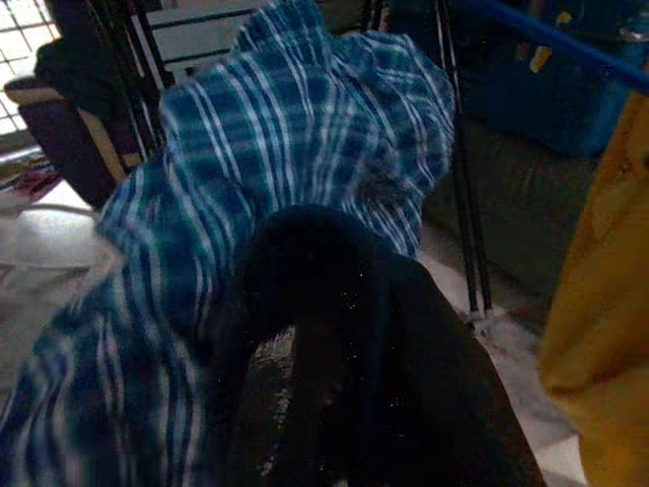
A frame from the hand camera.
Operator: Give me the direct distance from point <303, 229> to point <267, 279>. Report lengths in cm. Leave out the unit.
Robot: 1.2
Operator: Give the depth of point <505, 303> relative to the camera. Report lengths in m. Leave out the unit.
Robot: 0.891
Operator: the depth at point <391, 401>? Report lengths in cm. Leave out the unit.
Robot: 6.0
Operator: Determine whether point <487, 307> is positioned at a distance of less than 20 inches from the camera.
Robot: No
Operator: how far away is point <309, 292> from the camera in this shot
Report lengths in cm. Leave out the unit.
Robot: 7.2
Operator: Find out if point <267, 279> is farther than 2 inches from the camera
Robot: Yes
